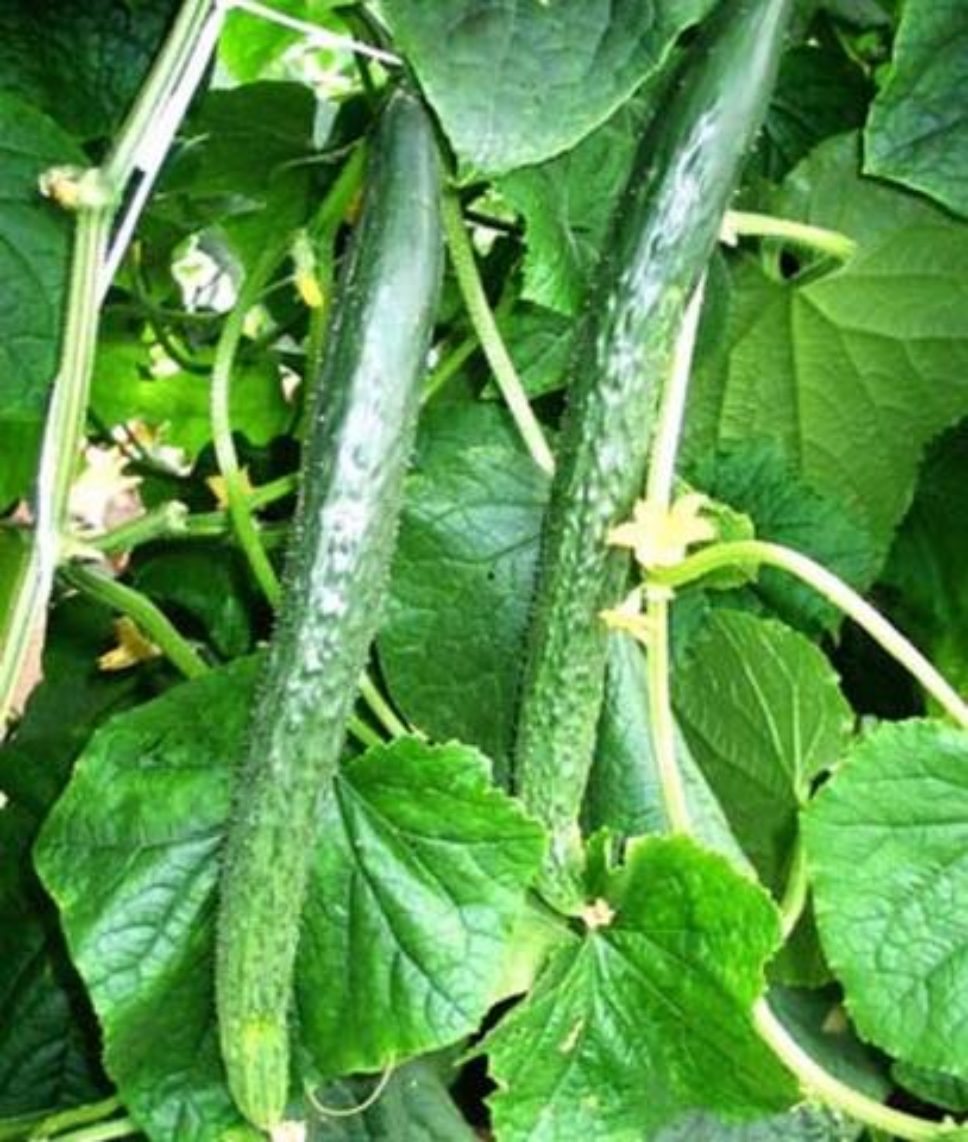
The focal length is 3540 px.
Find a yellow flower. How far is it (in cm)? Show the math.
Pixel: (664, 531)
Edges: (614, 546), (707, 519)
Span in pixels = sqrt((707 - 614)^2 + (546 - 519)^2) = 97 px
True span: about 3.1 cm
Depth = focal length * true span / span in pixels = 3540 * 3.1 / 97 = 113.1 cm
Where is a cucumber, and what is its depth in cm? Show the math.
Pixel: (324, 593)
Edges: (239, 1107), (417, 108)
Span in pixels = sqrt((417 - 239)^2 + (1107 - 108)^2) = 1015 px
True span: about 31.9 cm
Depth = focal length * true span / span in pixels = 3540 * 31.9 / 1015 = 111.3 cm
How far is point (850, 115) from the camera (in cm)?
141.7
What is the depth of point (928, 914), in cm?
118.9
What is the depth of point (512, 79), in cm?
108.4
